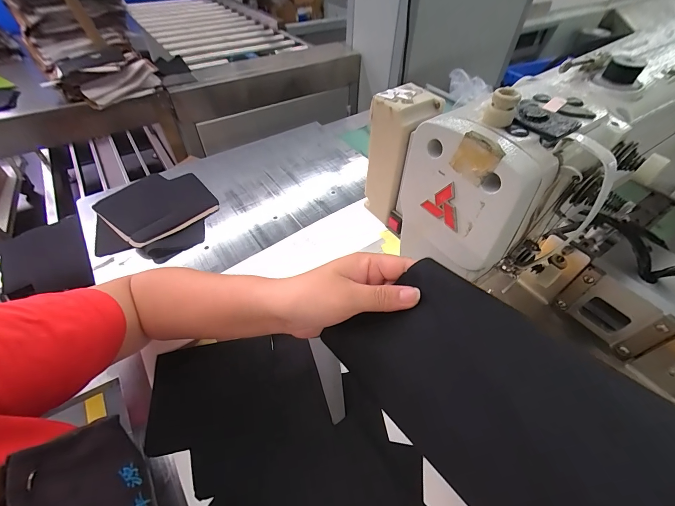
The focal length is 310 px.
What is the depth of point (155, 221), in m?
0.520
